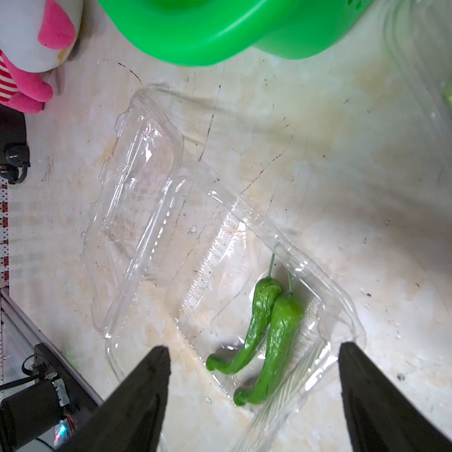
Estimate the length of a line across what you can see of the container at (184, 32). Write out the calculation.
Actual span ≈ 11.4 cm
Edges: (121, 32), (345, 32)
Apparent span = 345 - 121 = 224 px
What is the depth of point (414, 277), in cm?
13.8
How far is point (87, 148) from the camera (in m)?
0.32
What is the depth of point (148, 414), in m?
0.08
